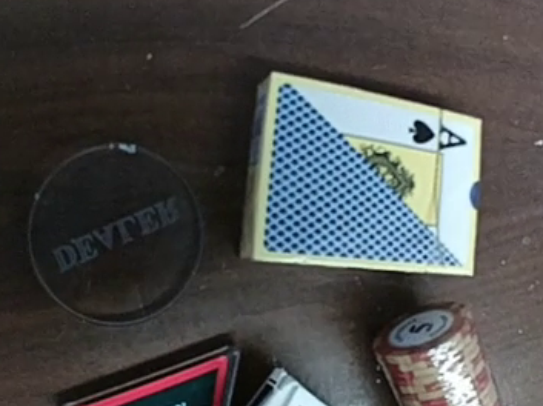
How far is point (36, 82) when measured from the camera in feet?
0.56

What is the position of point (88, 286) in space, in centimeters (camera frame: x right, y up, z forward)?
(-6.3, -2.8, 16.8)

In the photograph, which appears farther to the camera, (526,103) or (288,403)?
(526,103)

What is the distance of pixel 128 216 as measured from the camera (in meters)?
0.17

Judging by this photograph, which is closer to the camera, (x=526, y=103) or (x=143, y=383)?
(x=143, y=383)

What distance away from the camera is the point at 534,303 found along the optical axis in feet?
0.75

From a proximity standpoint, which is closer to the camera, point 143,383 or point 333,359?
point 143,383

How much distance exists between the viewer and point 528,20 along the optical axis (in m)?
0.24

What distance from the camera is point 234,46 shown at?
19.2cm

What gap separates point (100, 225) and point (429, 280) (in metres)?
0.13

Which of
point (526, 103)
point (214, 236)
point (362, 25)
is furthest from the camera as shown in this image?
point (526, 103)

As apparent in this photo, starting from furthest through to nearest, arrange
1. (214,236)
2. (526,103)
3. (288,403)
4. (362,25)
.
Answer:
1. (526,103)
2. (362,25)
3. (214,236)
4. (288,403)

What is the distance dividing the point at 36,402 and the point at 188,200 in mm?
91

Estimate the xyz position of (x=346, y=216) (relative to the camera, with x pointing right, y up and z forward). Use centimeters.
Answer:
(2.6, -0.5, 18.0)

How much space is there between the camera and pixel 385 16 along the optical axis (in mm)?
212

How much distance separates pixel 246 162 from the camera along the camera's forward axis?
19.1 centimetres

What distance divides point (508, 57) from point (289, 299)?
160 mm

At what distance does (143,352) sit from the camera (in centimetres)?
17.6

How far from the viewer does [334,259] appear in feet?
0.58

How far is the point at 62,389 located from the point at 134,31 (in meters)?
0.13

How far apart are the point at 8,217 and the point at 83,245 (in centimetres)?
3.0

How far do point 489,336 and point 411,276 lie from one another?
2.10 inches

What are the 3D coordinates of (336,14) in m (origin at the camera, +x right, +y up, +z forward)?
(0.026, 0.079, 0.205)
